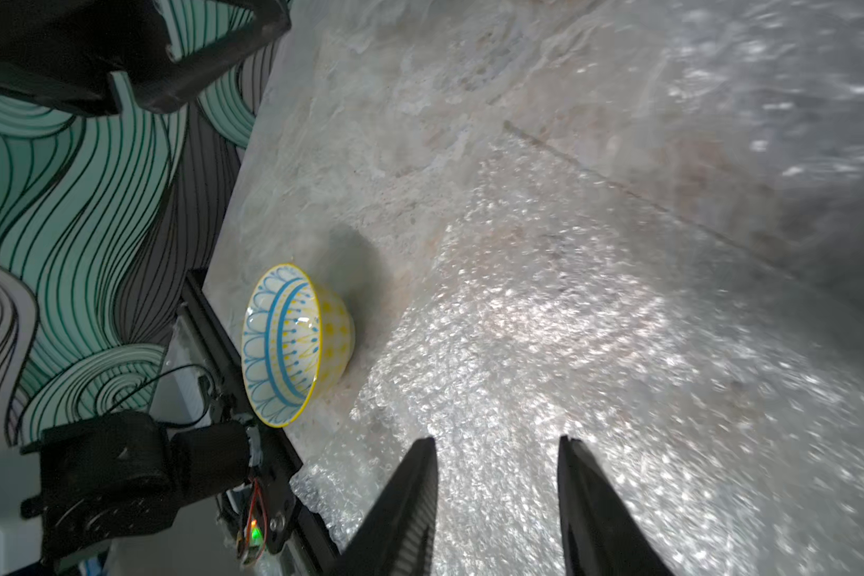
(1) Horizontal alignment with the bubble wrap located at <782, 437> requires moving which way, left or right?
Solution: The bubble wrap located at <782, 437>? right.
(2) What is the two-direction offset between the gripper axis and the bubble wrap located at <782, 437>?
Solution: The gripper should go 0.129 m right and 0.047 m down.
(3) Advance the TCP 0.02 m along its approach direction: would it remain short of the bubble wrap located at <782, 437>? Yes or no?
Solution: yes
